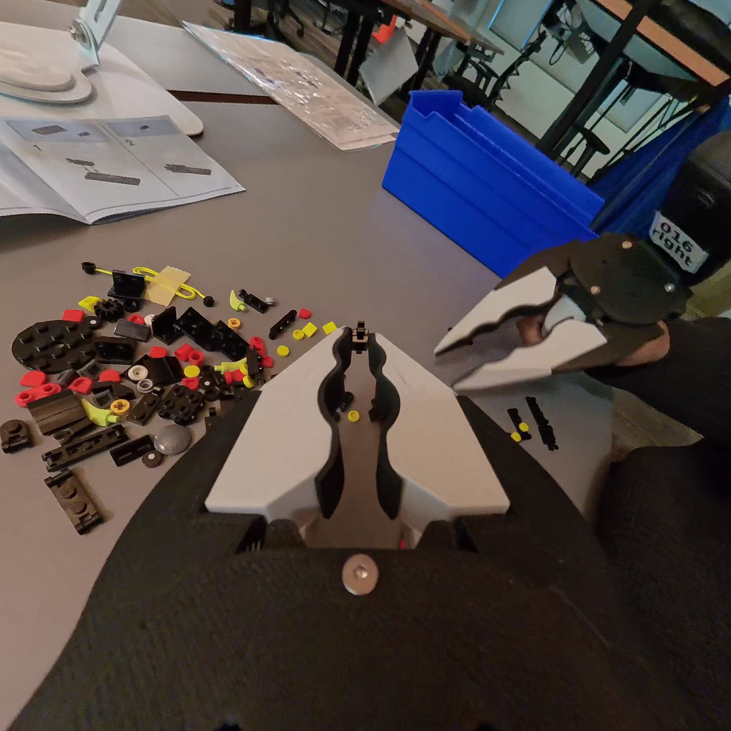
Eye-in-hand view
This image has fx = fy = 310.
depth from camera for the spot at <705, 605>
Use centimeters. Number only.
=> 17.2
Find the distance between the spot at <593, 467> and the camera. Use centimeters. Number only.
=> 28.1
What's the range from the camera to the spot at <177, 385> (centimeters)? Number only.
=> 16.6
